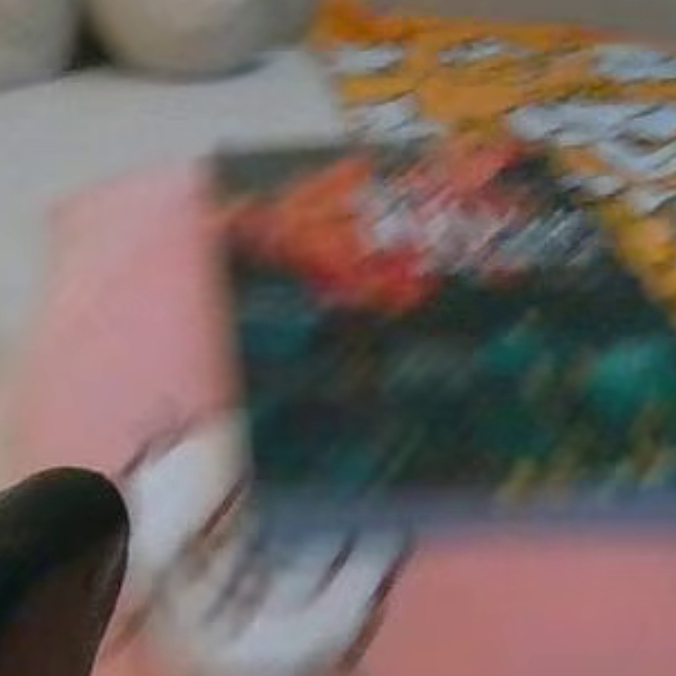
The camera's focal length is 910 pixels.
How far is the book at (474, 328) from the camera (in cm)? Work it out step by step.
True size ≈ 13.4 cm
Edge pixels: (237, 340), (669, 320)
Size in pixels = √((669 - 237)² + (340 - 320)²) = 432 px
Distance = focal length × true size / size in pixels = 910 × 13.4 / 432 = 28.2 cm
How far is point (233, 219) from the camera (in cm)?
31.1
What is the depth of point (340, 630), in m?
0.203
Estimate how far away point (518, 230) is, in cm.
31.9
